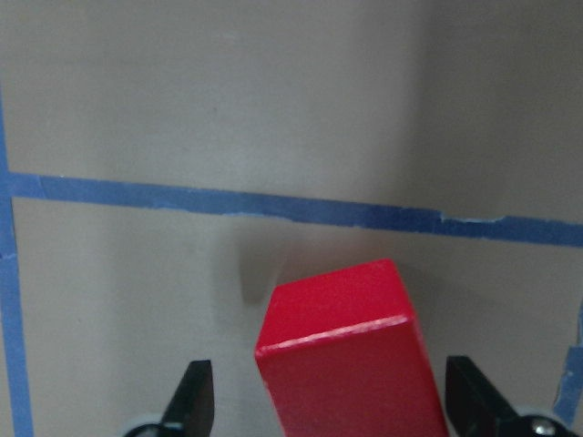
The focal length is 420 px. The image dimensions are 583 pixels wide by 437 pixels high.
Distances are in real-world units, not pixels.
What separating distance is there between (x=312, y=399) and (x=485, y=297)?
8.3 centimetres

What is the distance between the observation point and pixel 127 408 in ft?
0.622

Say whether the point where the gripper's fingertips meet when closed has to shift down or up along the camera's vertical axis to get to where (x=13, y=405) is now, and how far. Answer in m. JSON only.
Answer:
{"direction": "down", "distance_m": 0.029}

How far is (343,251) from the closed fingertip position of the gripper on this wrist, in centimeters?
4.6

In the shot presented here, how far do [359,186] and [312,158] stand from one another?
20 mm

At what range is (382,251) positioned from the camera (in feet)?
0.527

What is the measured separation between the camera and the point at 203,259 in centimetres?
16.7

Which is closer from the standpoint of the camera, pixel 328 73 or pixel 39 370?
pixel 328 73

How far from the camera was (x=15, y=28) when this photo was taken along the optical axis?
0.149m

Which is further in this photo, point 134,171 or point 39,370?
point 39,370

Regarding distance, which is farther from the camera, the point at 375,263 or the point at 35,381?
the point at 35,381

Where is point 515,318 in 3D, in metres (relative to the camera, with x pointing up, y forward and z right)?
(-0.039, 0.164, 0.086)

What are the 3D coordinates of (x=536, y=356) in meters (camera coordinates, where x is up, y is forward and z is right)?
(-0.055, 0.168, 0.096)

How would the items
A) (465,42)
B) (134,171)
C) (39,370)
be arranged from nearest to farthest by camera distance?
(465,42) → (134,171) → (39,370)

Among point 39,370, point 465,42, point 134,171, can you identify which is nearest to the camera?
point 465,42

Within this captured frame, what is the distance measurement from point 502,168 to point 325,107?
6.6 cm

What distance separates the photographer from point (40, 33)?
5.84 inches

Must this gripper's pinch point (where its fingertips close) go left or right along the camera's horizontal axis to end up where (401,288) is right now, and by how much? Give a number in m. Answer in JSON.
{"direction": "right", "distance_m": 0.021}

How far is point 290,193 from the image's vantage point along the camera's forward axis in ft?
0.516

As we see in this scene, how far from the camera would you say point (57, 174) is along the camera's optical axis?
16.2 centimetres

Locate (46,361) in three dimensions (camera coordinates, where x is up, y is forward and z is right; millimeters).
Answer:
(-64, 186, -110)

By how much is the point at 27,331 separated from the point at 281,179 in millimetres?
131

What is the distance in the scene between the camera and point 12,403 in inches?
7.63

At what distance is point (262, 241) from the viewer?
16.3 cm

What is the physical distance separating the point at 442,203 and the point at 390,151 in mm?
27

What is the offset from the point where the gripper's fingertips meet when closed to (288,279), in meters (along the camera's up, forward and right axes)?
(0.034, 0.006, -0.015)

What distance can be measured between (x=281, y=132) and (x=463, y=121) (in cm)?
6.3
